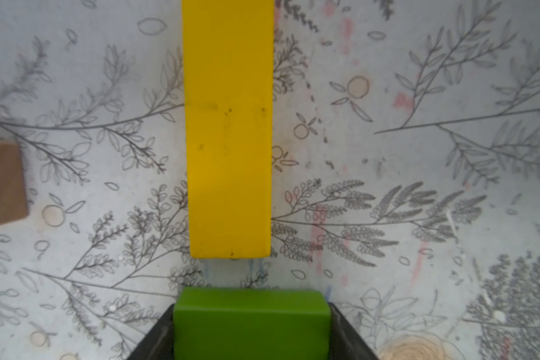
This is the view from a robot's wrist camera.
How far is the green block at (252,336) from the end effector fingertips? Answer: Approximately 14 millimetres
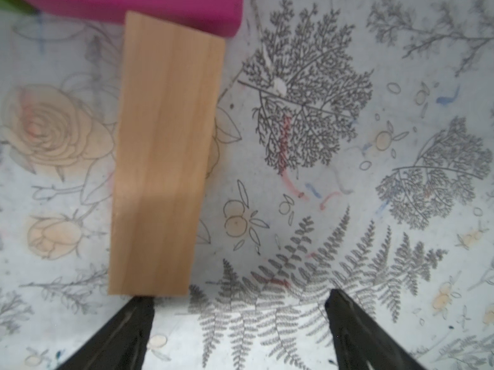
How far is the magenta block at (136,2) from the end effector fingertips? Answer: Approximately 107 millimetres
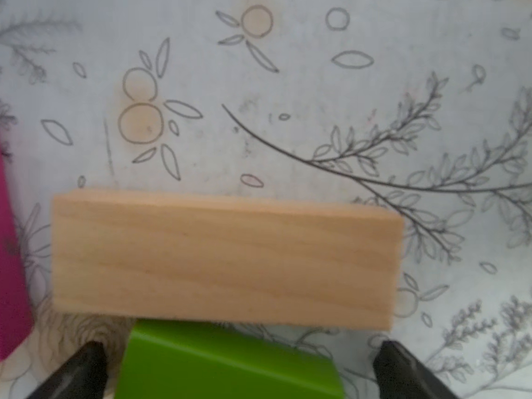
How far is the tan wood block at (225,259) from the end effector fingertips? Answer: Approximately 35 millimetres
